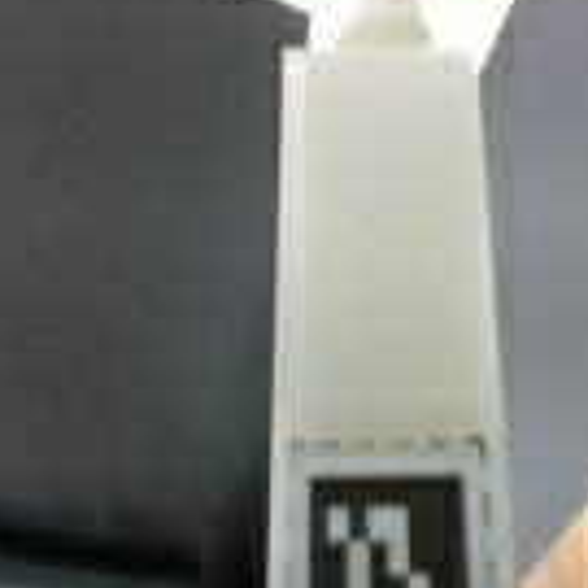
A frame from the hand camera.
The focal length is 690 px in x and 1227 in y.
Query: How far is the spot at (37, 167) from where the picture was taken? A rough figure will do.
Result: Approx. 26 cm.
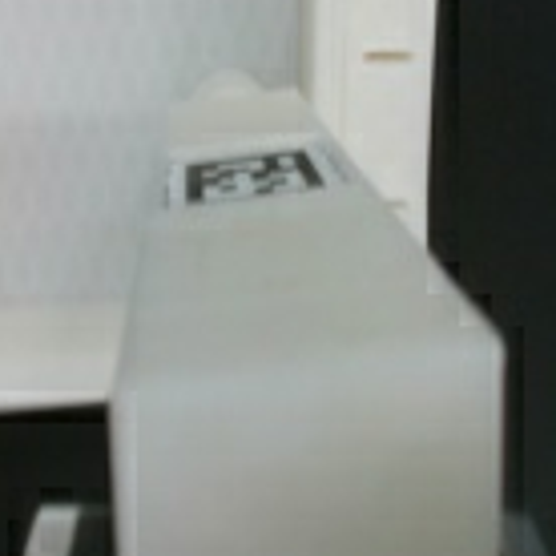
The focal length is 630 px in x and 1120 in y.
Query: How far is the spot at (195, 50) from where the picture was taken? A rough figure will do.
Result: Approx. 17 cm.
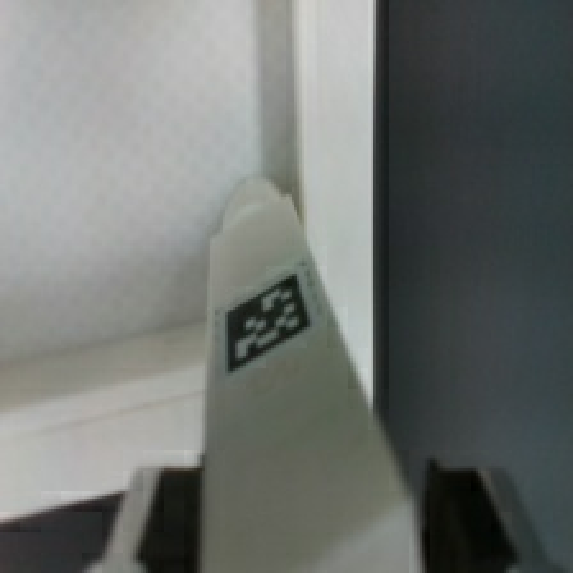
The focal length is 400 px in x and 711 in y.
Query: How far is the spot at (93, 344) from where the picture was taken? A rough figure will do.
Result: Approx. 18 cm.
